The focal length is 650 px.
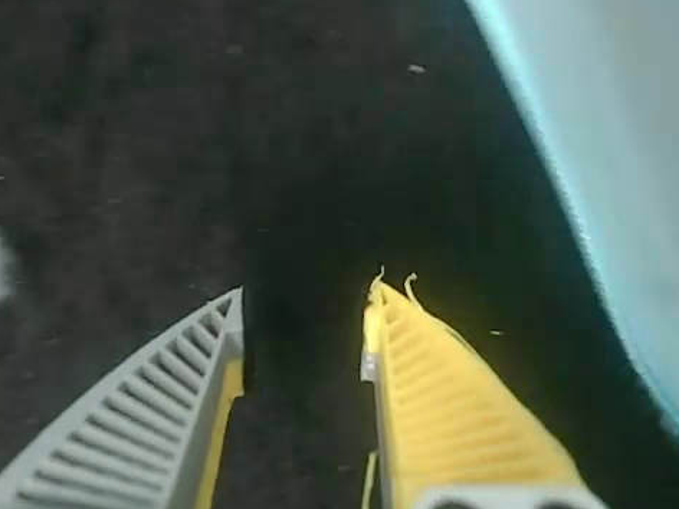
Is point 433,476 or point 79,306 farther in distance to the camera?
point 79,306

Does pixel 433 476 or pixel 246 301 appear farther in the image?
pixel 246 301

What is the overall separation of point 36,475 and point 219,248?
5.8 cm

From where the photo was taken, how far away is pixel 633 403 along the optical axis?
0.465 feet

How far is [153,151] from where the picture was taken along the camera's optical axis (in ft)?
0.414

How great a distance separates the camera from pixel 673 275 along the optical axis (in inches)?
5.45

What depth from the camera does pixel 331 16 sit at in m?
0.123

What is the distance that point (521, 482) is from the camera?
3.19 inches

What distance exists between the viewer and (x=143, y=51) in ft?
0.401

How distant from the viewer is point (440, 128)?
128mm

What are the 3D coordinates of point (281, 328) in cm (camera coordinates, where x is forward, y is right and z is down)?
(13.4, -1.2, 1.5)

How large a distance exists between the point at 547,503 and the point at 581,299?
0.226ft

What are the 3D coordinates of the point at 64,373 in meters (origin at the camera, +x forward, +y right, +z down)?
(0.134, -0.056, 0.024)

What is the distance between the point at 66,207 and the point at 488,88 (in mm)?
86

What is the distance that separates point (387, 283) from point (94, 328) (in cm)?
6.0

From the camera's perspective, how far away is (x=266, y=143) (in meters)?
0.127

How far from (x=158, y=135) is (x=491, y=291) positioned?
0.241ft

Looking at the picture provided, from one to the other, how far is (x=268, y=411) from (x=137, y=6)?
8.5 cm

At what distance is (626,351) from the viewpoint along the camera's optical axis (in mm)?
140

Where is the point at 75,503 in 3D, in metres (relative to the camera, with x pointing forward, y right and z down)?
(0.078, -0.031, 0.029)
